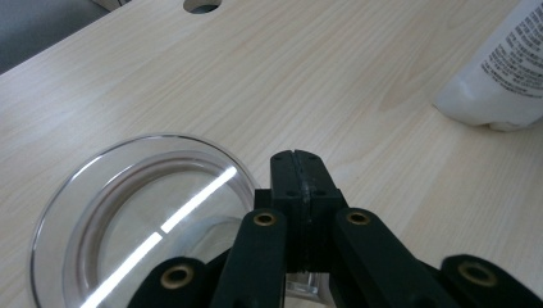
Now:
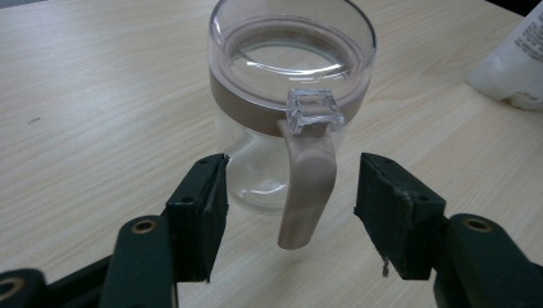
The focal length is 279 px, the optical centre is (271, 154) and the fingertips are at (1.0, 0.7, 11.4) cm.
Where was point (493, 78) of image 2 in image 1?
[464, 107]
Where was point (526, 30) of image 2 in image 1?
[494, 53]
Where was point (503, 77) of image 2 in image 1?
[475, 107]
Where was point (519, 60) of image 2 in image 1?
[490, 90]
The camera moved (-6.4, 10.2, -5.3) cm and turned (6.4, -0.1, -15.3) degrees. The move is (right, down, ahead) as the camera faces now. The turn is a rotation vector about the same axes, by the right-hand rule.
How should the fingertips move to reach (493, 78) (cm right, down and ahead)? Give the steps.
Match in image 1: (464, 107)
Lens distortion: small
With the camera's turn undone = (464, 107) rotated by (-6.4, 0.1, 15.3) degrees = (466, 191)
Shift in y = 191 - 78 = 113 px
Pixels from centre = 191 - 154 = 37 px
Depth = (focal length × move down - pixels from centre × move ahead) / shift = (279 × 10.2 - 37 × (-5.3)) / 113 = (2845.8 - (-196.1)) / 113 = 3041.9 / 113 = 26.9 cm
Right of the camera ≈ 21.6 cm
Down from the camera ≈ -7.4 cm
From the fingertips = (right, down, depth) - fingertips = (21.6, -7.4, 26.9) - (1.0, 0.7, 11.4) = (20.6, -8.1, 15.5) cm
Between the fingers? no
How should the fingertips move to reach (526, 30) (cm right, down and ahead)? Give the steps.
Match in image 1: (494, 53)
Lens distortion: small
With the camera's turn undone = (494, 53) rotated by (-6.4, 0.1, 15.3) degrees = (504, 147)
Shift in y = 147 - 30 = 117 px
Pixels from centre = 147 - 154 = -7 px
Depth = (focal length × move down - pixels from centre × move ahead) / shift = (279 × 10.2 - (-7) × (-5.3)) / 117 = (2845.8 - 37.1) / 117 = 2808.7 / 117 = 24.0 cm
Right of the camera ≈ 22.1 cm
Down from the camera ≈ -10.7 cm
From the fingertips = (right, down, depth) - fingertips = (22.1, -10.7, 24.0) - (1.0, 0.7, 11.4) = (21.1, -11.4, 12.6) cm
Between the fingers? no
